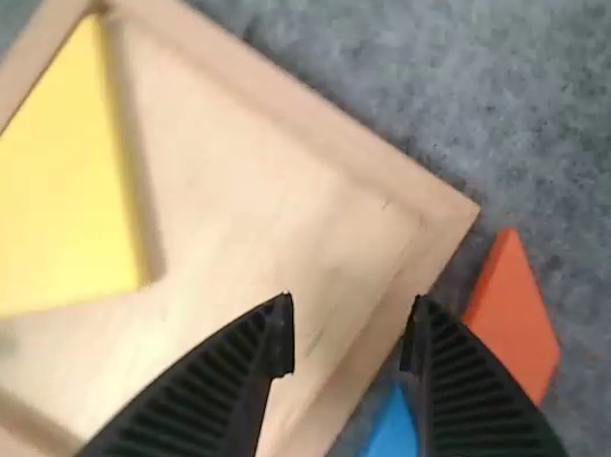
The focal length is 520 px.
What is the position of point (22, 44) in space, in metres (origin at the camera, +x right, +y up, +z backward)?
(-0.071, 0.046, -0.135)

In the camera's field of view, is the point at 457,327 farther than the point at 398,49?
No

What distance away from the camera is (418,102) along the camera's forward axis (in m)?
0.141

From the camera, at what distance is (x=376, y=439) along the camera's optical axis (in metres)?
0.131

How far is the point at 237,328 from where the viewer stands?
10.8cm

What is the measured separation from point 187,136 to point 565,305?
0.113 meters

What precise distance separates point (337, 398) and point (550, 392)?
0.059m

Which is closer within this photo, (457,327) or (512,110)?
(457,327)

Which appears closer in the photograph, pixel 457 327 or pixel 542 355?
pixel 457 327

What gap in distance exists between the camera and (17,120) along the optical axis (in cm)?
13.5

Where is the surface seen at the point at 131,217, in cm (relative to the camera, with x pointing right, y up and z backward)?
(-4.5, 0.3, -13.6)

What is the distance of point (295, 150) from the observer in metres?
0.140

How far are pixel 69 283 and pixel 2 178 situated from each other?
3.1 centimetres

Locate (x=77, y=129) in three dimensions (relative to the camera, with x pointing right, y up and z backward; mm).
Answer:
(-57, 25, -135)

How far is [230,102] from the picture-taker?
14.1 centimetres

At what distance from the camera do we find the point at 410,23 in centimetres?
14.2

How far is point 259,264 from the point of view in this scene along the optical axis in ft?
0.458

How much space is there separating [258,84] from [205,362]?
0.073 m

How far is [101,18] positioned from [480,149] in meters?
0.107

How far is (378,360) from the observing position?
0.135m

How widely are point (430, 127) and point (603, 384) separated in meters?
0.086
